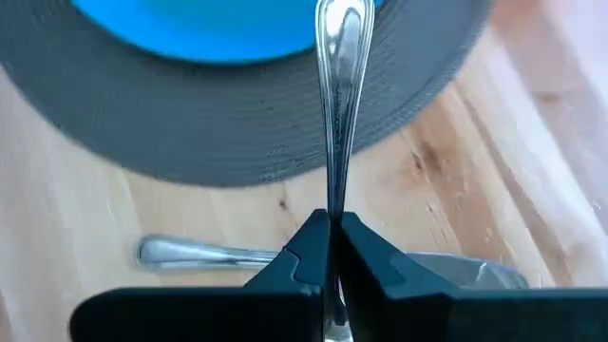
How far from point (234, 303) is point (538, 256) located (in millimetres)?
216

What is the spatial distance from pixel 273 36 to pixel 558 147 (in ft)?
0.640

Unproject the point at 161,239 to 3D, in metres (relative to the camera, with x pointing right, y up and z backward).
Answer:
(-0.087, -0.041, -0.185)

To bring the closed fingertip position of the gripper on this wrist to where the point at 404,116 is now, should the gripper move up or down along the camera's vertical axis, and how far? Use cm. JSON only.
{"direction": "up", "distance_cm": 5.4}

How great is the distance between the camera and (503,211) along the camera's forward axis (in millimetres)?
190

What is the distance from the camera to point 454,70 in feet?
0.659

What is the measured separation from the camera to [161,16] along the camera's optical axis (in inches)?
7.73

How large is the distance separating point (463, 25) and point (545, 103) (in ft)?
0.245

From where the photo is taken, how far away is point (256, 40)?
0.189 m

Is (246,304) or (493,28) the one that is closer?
(246,304)

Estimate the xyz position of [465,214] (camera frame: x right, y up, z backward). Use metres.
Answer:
(0.099, -0.026, -0.189)

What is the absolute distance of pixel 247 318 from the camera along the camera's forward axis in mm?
35

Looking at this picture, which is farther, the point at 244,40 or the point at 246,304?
the point at 244,40

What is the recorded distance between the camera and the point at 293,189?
18.9cm

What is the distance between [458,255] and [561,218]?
0.231 ft

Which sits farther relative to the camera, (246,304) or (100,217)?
(100,217)

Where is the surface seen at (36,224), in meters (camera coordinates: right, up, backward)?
(-0.163, -0.032, -0.185)

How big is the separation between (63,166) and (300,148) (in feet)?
0.488

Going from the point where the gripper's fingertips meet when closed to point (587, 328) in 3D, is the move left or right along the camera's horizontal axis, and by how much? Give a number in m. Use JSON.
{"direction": "right", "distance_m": 0.022}

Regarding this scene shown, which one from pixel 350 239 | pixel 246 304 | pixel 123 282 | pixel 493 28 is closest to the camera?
pixel 246 304

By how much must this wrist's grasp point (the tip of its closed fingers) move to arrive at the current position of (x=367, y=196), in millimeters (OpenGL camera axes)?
(28, 4, -81)

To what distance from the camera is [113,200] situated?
0.188 metres

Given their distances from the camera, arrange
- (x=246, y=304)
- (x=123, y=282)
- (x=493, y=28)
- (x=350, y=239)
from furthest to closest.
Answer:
(x=493, y=28) → (x=123, y=282) → (x=350, y=239) → (x=246, y=304)

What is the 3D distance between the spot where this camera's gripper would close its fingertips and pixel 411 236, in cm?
9.6

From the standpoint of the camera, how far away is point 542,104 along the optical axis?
20.1cm

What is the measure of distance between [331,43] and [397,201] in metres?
0.124

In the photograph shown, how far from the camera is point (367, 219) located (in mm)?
188
